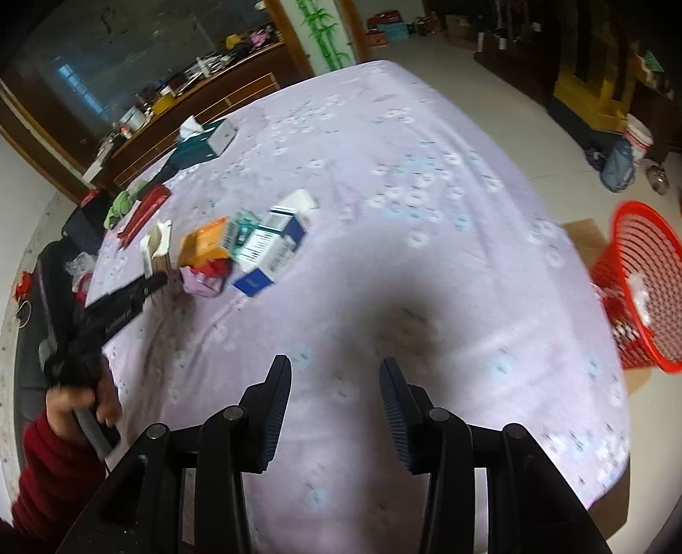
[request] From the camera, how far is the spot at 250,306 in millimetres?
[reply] 275
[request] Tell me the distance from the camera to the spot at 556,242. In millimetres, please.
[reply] 200
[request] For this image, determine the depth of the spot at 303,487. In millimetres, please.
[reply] 173
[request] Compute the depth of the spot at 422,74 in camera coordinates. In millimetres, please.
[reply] 1895
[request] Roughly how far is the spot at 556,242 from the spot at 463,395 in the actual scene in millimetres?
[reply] 176
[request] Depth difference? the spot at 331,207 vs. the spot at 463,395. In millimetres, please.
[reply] 131
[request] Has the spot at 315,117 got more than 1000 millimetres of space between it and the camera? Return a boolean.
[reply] False
